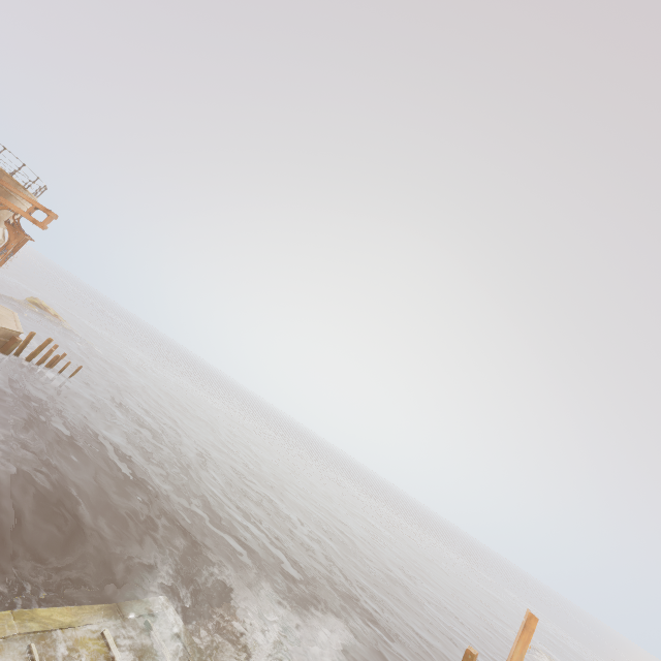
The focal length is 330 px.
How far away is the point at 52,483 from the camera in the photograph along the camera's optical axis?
42.4 feet

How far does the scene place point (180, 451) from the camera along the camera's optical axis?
1048 inches

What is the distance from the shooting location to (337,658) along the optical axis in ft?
44.9

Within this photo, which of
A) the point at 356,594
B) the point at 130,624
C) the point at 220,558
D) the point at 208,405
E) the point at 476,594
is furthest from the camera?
the point at 208,405

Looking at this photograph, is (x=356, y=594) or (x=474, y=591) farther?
(x=474, y=591)

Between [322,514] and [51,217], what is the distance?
35663 mm

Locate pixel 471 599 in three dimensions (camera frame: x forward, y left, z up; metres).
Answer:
(44.00, -18.77, -35.82)

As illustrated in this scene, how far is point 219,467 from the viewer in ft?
96.3

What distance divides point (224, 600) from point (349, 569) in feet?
51.2

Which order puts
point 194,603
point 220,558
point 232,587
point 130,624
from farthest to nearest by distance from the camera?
point 220,558 → point 232,587 → point 194,603 → point 130,624

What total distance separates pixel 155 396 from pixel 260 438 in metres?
30.2

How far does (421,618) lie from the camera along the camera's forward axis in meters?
24.8

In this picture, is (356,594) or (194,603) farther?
(356,594)

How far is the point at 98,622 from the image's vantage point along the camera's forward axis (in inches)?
303

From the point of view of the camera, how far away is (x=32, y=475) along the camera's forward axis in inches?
499

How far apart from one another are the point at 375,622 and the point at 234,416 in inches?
2424

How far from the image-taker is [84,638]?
23.3 ft

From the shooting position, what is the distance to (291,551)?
70.5 ft

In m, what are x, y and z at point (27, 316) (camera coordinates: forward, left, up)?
(37.59, 34.48, 1.59)

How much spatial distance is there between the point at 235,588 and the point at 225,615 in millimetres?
2009

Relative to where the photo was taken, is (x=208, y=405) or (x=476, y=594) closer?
(x=476, y=594)

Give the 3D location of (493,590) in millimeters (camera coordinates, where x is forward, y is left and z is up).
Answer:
(68188, -33561, -53591)

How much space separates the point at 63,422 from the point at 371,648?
20020 millimetres
